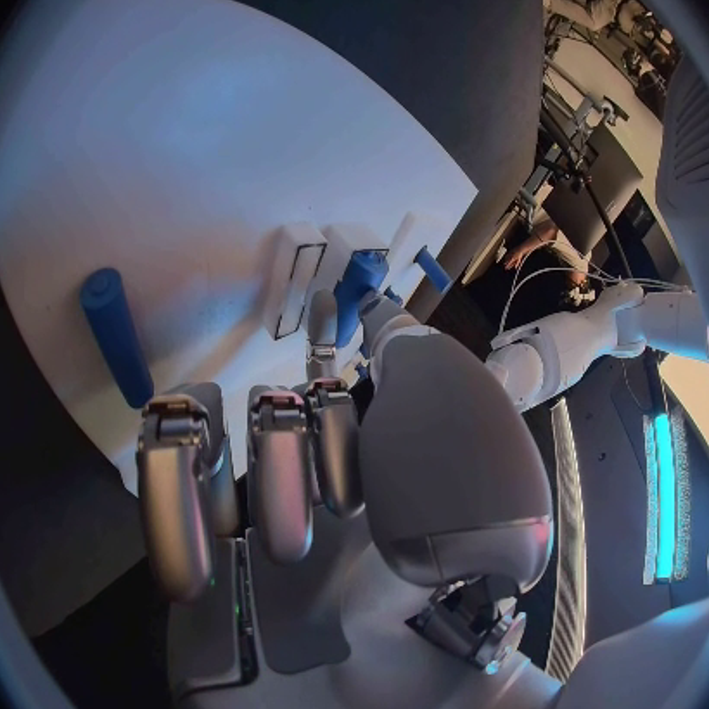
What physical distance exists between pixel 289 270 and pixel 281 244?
11 mm

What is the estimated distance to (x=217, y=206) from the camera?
70 millimetres

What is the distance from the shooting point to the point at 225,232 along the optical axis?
3.13 inches

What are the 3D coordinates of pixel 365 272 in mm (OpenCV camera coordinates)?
(6, -37, 126)

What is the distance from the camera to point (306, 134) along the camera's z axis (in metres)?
0.075

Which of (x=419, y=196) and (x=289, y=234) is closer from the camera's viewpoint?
(x=289, y=234)

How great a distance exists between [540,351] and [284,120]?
38.6 cm

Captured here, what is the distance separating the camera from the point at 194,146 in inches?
1.99

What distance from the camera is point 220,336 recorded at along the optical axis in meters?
0.113

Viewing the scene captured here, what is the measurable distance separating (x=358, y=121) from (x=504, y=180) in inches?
15.68

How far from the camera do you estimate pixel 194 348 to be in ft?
0.337

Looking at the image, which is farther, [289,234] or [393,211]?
[393,211]

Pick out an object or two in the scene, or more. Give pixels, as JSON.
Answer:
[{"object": "cylinder", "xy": [114, 331]}]

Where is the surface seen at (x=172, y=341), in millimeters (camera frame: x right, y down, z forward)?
(-84, -5, 88)

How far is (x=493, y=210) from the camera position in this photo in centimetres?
40.7

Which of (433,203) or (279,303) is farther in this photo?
(433,203)

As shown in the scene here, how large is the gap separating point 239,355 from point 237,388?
3.2 cm

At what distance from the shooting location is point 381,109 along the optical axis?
3.43 inches
